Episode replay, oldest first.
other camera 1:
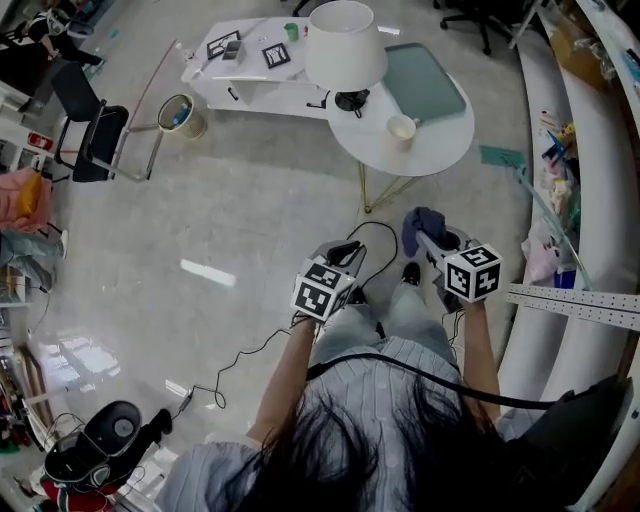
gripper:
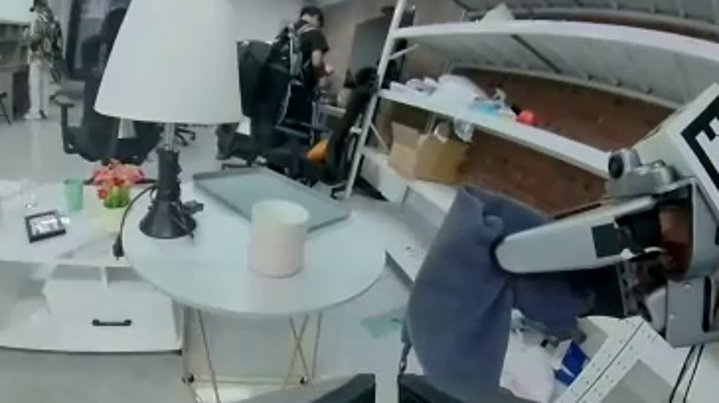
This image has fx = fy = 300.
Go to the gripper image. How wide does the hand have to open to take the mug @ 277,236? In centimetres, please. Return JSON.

{"answer_cm": 8}

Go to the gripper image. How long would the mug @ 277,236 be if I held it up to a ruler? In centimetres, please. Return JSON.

{"answer_cm": 11}

